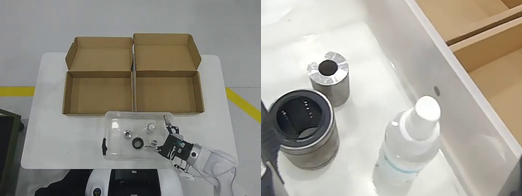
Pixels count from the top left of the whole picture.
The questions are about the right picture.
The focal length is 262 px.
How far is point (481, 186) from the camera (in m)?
0.24
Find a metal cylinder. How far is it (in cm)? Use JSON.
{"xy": [329, 79], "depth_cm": 24.3}
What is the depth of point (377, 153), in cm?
26.6
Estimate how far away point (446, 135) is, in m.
0.26
